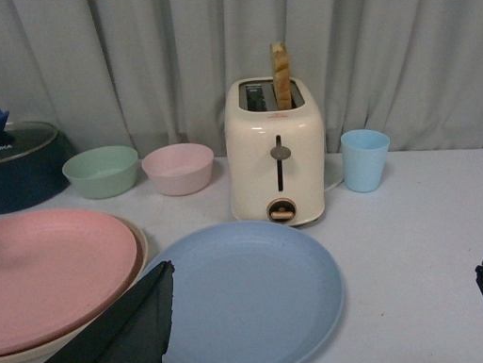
I need to line up with the blue plate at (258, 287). How far sideways? Roughly is fine. -> 35 millimetres to the left
Question for the scene: gripper goes 110 millimetres ahead in its facing direction — is the blue plate still beyond it? (Y/N) -> Y
In the tool frame, what's the up-or-down component of the offset to the blue plate from the tool axis? Roughly is fine. -> 258 millimetres down
